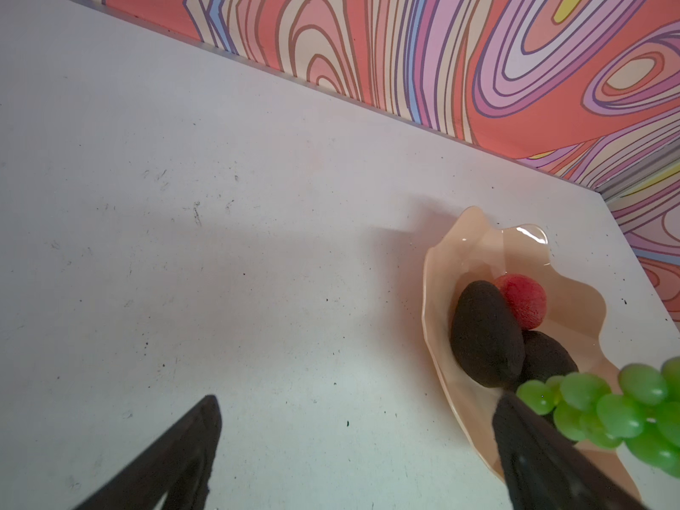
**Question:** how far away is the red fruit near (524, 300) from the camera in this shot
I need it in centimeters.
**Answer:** Approx. 27.2 cm.

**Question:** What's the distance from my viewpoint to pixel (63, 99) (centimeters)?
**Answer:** Approx. 24.7 cm.

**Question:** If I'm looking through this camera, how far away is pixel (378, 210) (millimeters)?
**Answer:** Approx. 330 mm.

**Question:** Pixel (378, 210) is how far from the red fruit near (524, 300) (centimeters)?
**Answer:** Approx. 17.4 cm.

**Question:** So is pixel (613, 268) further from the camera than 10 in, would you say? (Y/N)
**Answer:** Y.

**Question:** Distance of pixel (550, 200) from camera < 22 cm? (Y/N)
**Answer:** N.

